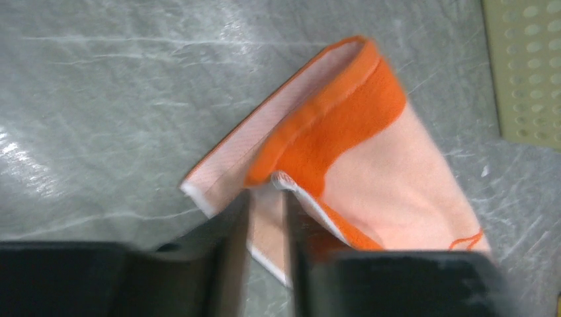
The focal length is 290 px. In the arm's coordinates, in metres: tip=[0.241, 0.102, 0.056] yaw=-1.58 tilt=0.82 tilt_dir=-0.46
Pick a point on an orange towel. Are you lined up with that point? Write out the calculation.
Orange towel: at (332, 142)
Going straight down, the gripper lands at: (241, 175)
Error right in the picture ≈ 0.063 m
Error up in the picture ≈ 0.022 m
Picture right, in the arm's axes = (cos(yaw), sin(yaw)) = (cos(-1.58), sin(-1.58)) = (-0.009, -1.000)
Picture up, in the arm's axes = (-sin(yaw), cos(yaw)) = (1.000, -0.009)
Move = error right × picture right + error up × picture up = 0.063 × (-0.009, -1.000) + 0.022 × (1.000, -0.009) = (0.021, -0.063) m
Target = tip + move = (0.241, 0.102) + (0.021, -0.063) = (0.262, 0.039) m
Length of the move = √(0.021² + (-0.063)²) = 0.066 m
Lined up (within 0.02 m)? 0.066 ≥ 0.02, so no
